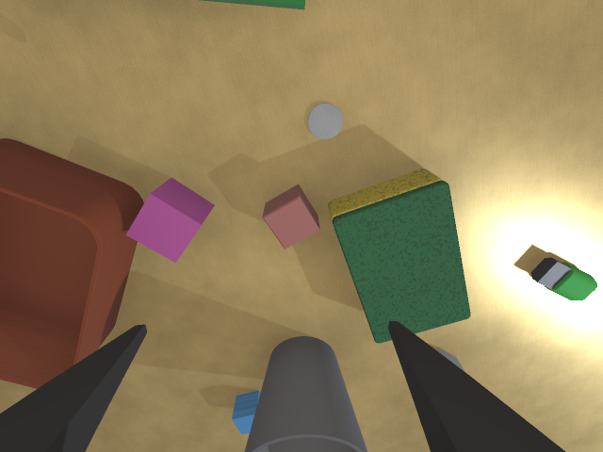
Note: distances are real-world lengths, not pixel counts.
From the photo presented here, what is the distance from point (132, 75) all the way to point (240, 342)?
0.228 m

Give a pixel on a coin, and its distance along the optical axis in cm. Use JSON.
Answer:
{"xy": [325, 121], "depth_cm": 20.0}

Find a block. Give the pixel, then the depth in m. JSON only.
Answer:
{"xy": [170, 218], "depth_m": 0.191}

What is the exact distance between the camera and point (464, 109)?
0.200 metres

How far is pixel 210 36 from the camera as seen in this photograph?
18.0 cm

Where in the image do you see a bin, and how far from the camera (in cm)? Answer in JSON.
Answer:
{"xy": [58, 261], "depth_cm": 23.9}

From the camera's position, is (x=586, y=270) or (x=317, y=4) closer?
(x=317, y=4)

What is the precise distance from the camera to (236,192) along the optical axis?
221 millimetres

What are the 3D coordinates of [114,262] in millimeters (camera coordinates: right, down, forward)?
(-126, 24, 205)

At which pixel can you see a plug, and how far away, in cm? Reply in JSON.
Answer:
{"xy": [564, 280], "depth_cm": 24.2}

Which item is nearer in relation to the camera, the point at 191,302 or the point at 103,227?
the point at 103,227

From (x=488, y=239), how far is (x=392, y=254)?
9.6cm

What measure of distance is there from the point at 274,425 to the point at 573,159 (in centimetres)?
27.8

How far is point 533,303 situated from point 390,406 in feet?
0.579

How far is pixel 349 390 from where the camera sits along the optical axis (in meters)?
0.315

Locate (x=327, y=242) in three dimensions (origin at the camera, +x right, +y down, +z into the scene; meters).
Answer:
(0.021, 0.013, 0.240)

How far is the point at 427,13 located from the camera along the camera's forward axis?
0.177 meters

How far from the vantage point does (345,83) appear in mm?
192

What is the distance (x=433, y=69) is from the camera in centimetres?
19.0

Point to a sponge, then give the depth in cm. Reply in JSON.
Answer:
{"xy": [403, 252], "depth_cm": 20.4}

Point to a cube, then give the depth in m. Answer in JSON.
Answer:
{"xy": [291, 217], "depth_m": 0.200}

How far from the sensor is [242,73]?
18.9 centimetres
